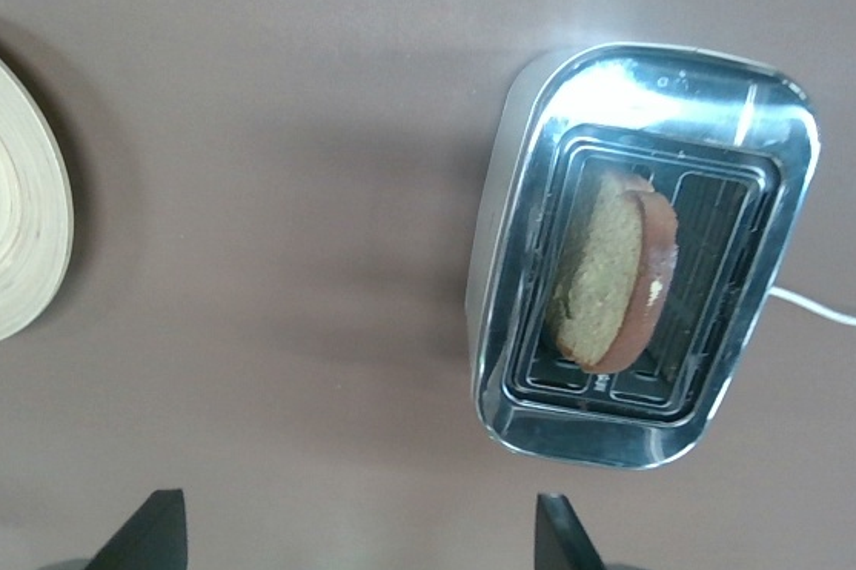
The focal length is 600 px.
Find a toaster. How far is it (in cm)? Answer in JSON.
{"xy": [715, 128], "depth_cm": 30.1}
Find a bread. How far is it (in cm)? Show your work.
Position in the image: (615, 266)
Opposite edges: (590, 370), (639, 177)
Apparent span = √((639 - 590)² + (370 - 177)²) = 199 px
Physical span ≈ 10.4 cm
Distance = focal length × physical span / apparent span = 600 × 10.4 / 199 = 31.4 cm
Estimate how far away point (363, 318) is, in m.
0.554
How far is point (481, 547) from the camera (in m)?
0.642
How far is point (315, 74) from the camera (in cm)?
48.0
